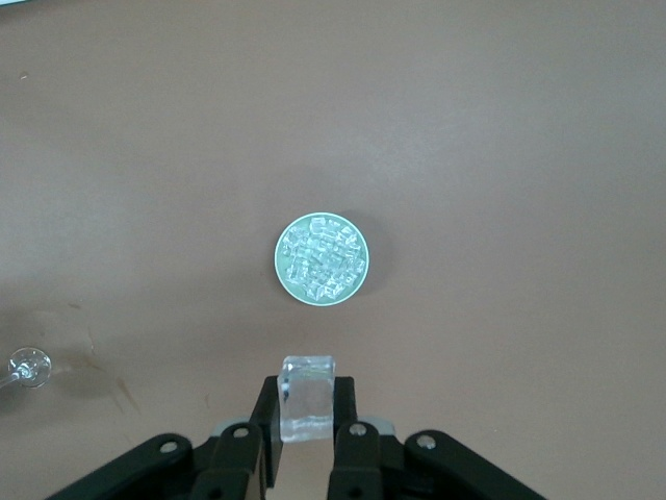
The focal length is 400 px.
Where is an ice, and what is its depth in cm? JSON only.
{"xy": [306, 379], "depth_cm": 15.1}
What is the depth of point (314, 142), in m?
0.603
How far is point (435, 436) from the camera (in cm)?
10.8
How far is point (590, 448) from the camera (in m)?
0.658
